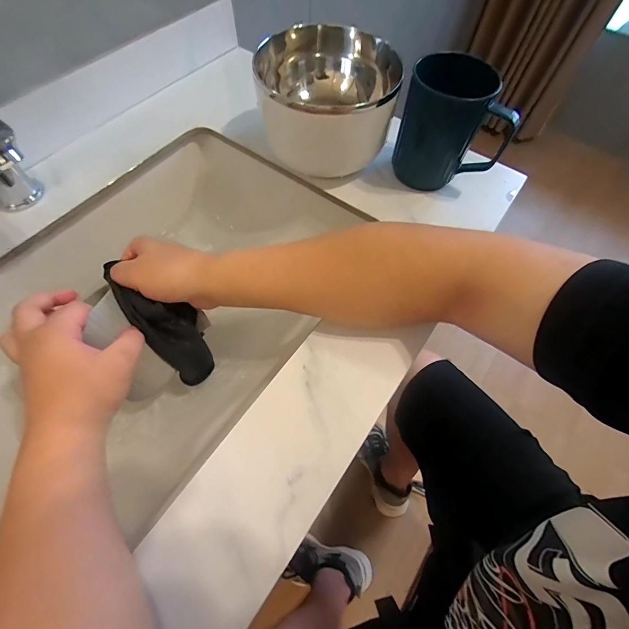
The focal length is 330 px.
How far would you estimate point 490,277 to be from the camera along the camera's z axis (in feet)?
0.756

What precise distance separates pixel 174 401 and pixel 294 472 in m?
0.200

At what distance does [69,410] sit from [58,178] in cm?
29.5

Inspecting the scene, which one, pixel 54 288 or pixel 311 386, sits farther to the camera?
pixel 54 288

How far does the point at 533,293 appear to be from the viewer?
0.214 m

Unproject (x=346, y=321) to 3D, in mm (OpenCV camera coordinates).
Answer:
(28, 6, 289)

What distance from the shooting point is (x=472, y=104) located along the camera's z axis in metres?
0.308

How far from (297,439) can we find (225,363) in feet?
0.591

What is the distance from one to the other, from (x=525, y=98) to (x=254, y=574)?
2096 millimetres

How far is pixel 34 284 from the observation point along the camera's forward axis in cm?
36.5

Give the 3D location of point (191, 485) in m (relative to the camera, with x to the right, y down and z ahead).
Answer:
(-0.093, 0.129, 0.251)

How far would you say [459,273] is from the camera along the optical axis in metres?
0.237

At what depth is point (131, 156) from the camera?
1.397ft

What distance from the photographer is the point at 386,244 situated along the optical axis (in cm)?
25.5

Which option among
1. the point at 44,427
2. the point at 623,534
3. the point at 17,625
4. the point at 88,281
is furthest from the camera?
the point at 88,281

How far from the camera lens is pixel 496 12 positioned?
1.317m

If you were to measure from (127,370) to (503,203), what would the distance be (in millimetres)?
435

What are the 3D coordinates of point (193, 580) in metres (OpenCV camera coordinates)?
(-0.081, 0.179, 0.223)

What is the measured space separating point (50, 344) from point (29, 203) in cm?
22.9

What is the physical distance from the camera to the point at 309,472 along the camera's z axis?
25.7 centimetres

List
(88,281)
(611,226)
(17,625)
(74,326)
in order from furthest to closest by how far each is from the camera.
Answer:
(611,226) > (88,281) > (74,326) > (17,625)

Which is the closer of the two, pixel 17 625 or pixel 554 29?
pixel 17 625

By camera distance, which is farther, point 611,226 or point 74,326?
point 611,226
